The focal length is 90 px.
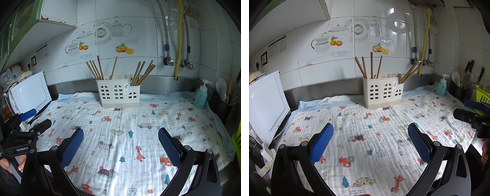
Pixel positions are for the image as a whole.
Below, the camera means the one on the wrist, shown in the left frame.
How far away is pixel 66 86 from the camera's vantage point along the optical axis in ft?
1.91

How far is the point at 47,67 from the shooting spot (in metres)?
0.53

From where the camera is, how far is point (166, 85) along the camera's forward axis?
19.95 inches

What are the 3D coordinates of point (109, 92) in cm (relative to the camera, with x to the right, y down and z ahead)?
(-4.6, -4.6, 41.6)

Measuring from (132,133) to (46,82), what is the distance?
30.81 inches

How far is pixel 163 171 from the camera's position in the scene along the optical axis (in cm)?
17.4

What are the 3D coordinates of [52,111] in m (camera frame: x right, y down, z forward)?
(-0.412, 0.057, 0.456)

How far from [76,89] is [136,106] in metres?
0.42

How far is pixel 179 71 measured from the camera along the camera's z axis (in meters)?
0.47

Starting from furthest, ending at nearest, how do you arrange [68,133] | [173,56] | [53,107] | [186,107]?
1. [53,107]
2. [173,56]
3. [186,107]
4. [68,133]

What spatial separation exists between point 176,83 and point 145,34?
1.110 feet

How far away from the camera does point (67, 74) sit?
55.3 cm

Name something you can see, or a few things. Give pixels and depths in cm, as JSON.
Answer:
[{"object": "crinkly printed cloth", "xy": [120, 150], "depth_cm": 25.3}, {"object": "cream plastic holder", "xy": [118, 93], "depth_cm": 41.5}]

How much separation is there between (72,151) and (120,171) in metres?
0.19

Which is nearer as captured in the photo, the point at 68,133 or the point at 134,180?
the point at 134,180

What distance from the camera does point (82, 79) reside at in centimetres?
56.4

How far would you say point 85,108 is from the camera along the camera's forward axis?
0.46m

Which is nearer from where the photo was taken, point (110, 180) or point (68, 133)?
point (110, 180)
